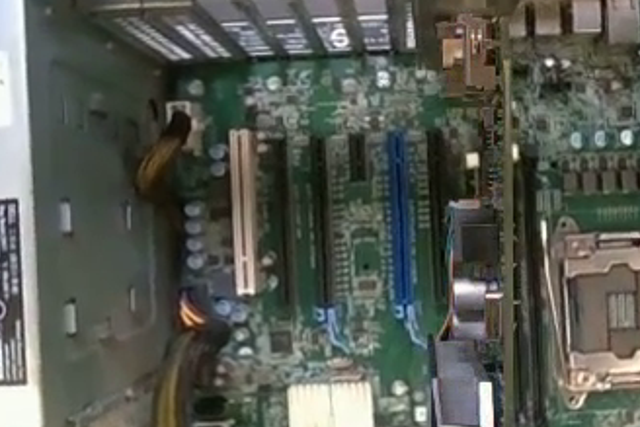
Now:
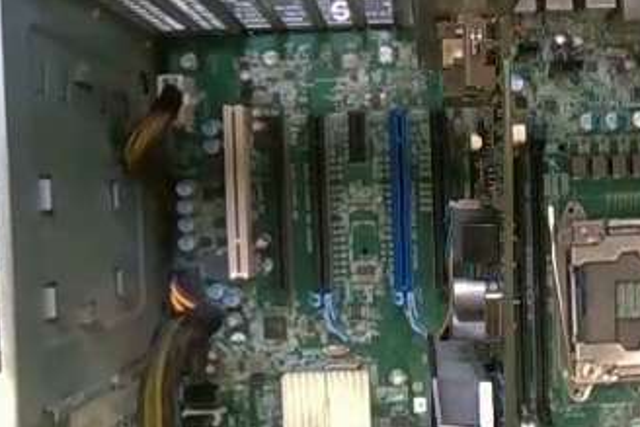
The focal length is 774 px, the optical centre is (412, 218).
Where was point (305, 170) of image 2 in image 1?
[308, 190]
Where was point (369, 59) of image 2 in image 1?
[368, 83]
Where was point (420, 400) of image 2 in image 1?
[421, 409]
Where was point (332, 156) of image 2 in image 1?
[334, 177]
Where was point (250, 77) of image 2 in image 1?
[254, 101]
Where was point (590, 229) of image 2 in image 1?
[581, 242]
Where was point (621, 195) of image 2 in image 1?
[611, 210]
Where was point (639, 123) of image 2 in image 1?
[626, 141]
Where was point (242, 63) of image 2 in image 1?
[247, 89]
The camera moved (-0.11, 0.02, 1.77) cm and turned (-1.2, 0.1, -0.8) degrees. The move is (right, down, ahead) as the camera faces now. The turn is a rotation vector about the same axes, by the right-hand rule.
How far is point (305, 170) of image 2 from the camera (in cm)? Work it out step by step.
Same point in image 1: (308, 190)
Lens distortion: small
Corrected for the turn = (308, 190) rotated by (1.2, -0.1, 0.8) degrees = (307, 172)
Disparity in x = 307 − 305 = 2 px, too small to triangulate
Estimated depth ≈ 39.0 cm
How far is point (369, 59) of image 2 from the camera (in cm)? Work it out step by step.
Same point in image 1: (368, 83)
Lens distortion: small
Corrected for the turn = (368, 83) rotated by (1.2, -0.1, 0.8) degrees = (368, 66)
Disparity in y = 66 − 59 = 7 px, too small to triangulate
Estimated depth ≈ 39.0 cm
